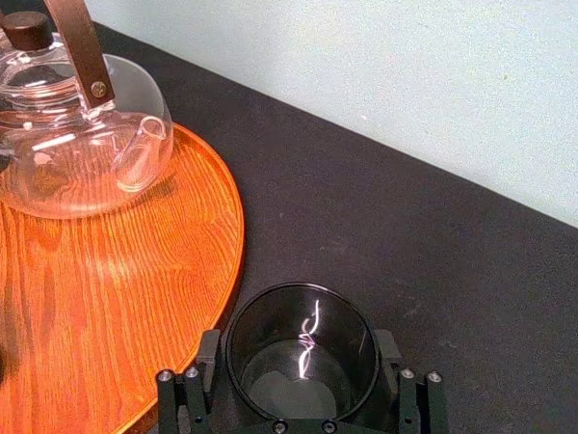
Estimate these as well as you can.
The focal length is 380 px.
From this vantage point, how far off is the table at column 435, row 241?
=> 27.5 centimetres
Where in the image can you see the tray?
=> column 118, row 279
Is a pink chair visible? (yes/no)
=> no
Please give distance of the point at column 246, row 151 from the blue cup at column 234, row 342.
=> I don't see the blue cup anywhere in the frame.
